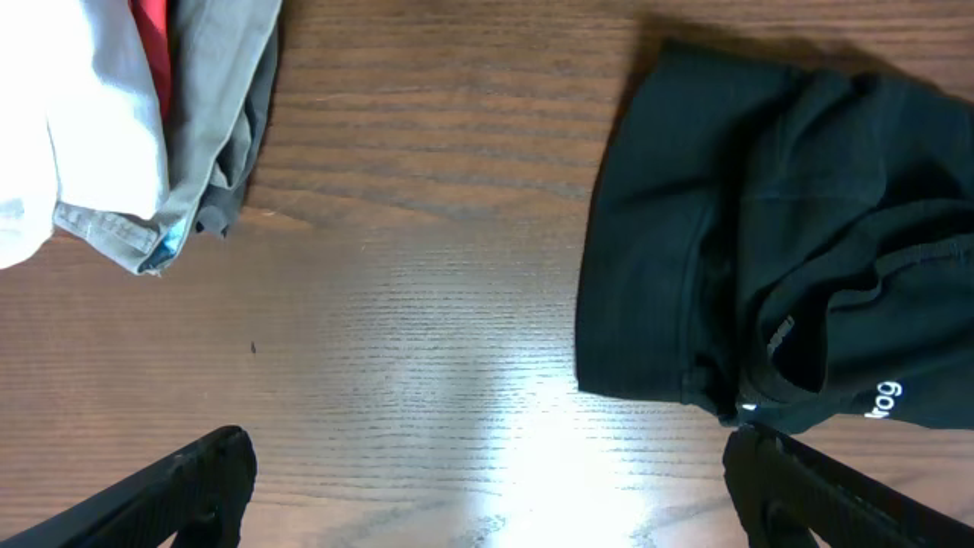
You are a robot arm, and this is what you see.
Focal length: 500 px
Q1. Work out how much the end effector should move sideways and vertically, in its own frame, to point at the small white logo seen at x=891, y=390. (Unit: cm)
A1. Right 22.7 centimeters, then down 10.8 centimeters.

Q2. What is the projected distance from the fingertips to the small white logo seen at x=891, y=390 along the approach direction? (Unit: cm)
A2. 14.9 centimeters.

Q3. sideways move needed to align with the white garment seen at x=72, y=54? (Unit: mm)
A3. Left 138 millimeters.

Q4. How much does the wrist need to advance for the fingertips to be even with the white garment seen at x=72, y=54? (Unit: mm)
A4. 107 millimeters.

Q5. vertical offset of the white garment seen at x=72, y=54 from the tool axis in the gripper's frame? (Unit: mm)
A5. Up 66 millimeters.

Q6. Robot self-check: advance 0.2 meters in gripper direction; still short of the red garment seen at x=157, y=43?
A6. No.

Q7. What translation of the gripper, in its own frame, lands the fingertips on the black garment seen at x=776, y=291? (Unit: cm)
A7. Right 13.9 centimeters, then down 4.0 centimeters, then forward 13.9 centimeters.

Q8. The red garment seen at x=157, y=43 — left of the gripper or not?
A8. Yes.

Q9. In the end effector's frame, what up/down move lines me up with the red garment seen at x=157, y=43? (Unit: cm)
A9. Up 6.9 centimeters.

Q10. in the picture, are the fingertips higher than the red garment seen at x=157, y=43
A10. No.

